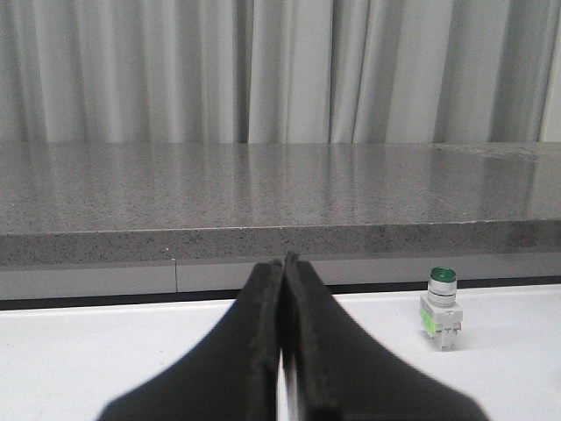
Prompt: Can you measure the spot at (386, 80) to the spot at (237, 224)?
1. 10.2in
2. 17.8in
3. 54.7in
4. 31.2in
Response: 4.

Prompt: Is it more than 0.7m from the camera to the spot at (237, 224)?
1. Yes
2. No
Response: 2.

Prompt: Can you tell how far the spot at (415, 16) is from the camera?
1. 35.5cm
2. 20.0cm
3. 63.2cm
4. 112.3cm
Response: 4.

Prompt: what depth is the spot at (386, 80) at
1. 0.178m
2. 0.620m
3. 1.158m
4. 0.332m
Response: 3.

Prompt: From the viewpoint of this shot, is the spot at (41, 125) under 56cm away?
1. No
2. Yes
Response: 1.

